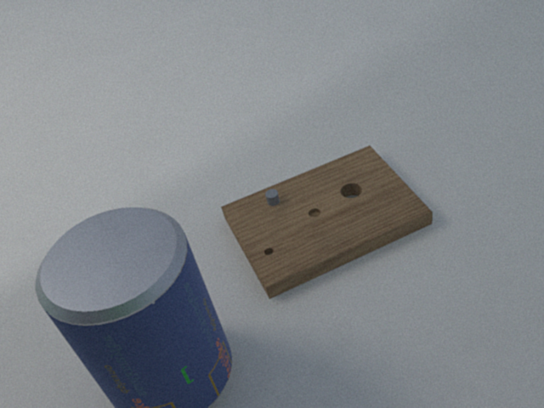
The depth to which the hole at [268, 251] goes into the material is 0.2 inches.
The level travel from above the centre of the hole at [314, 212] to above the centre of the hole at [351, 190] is 1.3 inches.
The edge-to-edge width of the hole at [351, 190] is 0.6 inches.
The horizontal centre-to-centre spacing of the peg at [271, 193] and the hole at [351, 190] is 2.3 inches.
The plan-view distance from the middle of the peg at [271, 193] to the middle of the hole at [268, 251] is 1.9 inches.
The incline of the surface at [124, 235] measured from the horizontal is 0 deg.
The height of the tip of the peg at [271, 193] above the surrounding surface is 0.3 inches.
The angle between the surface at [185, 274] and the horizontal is 90 deg.
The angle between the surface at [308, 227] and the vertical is 90 deg.
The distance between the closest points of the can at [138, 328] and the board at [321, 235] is 1.5 inches.
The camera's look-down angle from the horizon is 43 deg.
